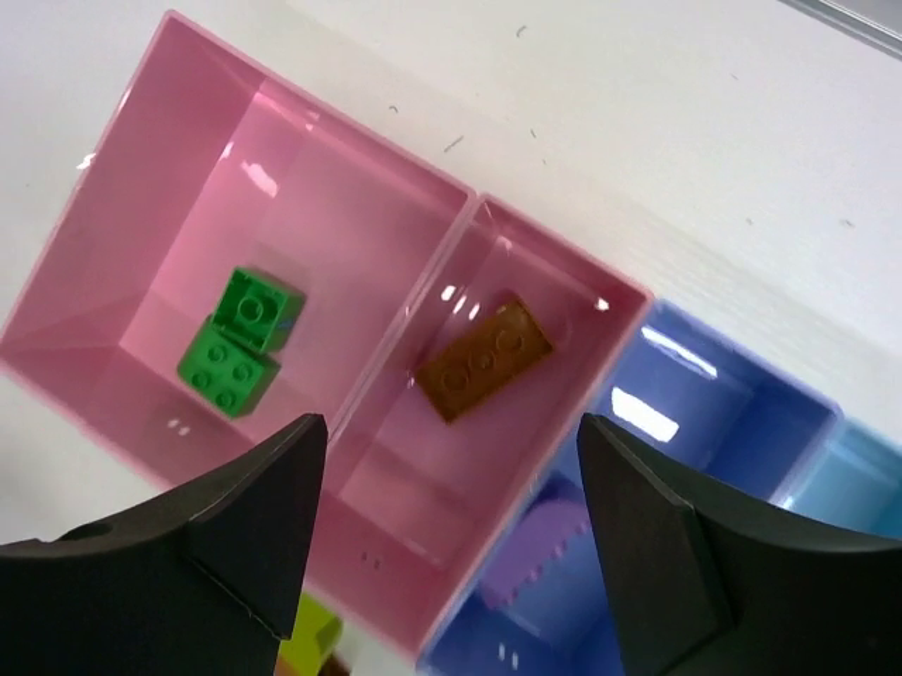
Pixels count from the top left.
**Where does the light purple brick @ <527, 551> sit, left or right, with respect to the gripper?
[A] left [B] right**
B

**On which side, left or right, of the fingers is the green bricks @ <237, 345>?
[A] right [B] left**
B

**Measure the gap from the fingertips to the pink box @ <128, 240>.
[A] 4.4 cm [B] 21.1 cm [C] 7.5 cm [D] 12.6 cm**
B

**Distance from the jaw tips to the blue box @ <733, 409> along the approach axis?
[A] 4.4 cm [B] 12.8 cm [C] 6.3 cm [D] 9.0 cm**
C

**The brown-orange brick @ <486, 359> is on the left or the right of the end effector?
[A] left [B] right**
B

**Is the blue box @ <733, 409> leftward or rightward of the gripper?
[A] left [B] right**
B

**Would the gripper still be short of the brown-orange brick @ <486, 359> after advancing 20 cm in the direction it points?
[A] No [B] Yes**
A

